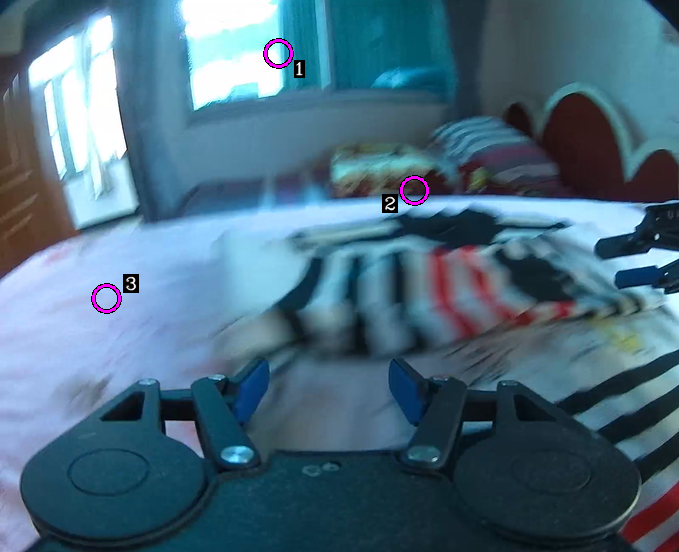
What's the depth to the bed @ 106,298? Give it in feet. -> In this image, the depth of the bed @ 106,298 is roughly 0.8 feet.
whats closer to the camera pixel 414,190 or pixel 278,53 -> Measured from the camera, the closer of pixel 414,190 and pixel 278,53 is pixel 414,190.
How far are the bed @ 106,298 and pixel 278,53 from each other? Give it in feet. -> As the crow flies, the bed @ 106,298 to pixel 278,53 is 6.1 feet.
